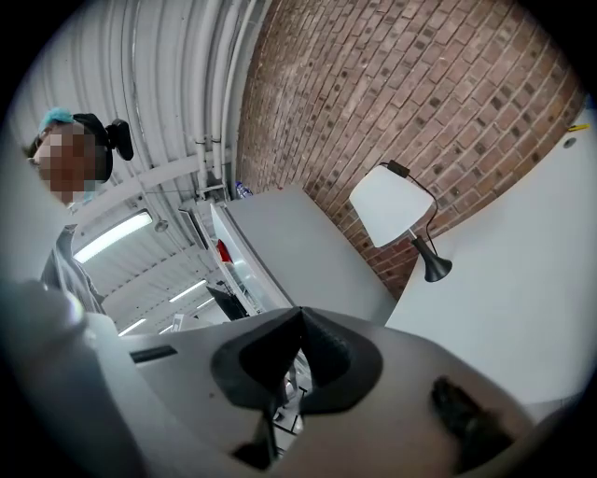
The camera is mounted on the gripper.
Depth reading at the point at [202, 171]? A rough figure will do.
135 centimeters
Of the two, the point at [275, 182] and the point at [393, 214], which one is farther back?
the point at [275, 182]
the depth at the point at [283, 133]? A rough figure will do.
90 centimeters
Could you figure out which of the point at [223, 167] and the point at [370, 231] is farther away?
the point at [223, 167]
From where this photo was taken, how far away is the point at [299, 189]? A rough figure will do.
92 centimeters
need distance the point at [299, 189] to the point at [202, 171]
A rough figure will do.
128 centimeters
